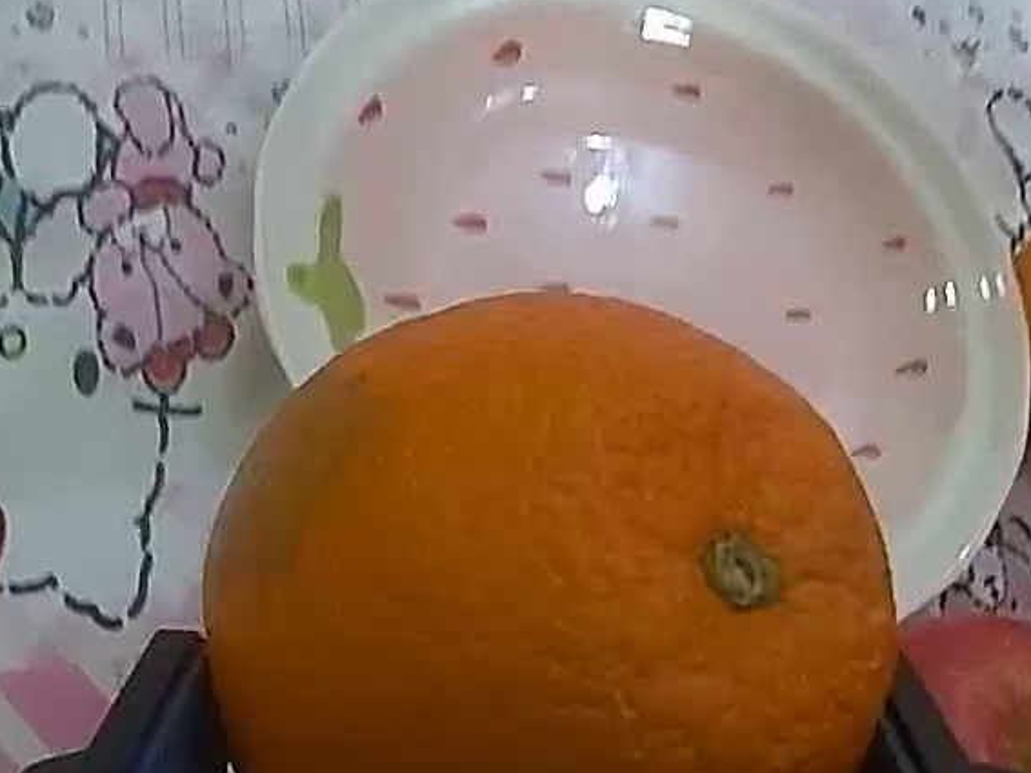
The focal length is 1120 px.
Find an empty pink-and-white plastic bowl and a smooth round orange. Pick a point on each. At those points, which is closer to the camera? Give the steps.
Empty pink-and-white plastic bowl: pixel (975, 271), depth ≈ 29.3 cm
Smooth round orange: pixel (548, 617), depth ≈ 8.3 cm
Depths: 8.3 < 29.3
Closer: smooth round orange
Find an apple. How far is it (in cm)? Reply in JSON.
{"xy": [1020, 708], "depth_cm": 19.5}
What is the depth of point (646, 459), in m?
0.089
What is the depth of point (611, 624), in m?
0.083
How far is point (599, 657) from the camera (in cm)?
8.2
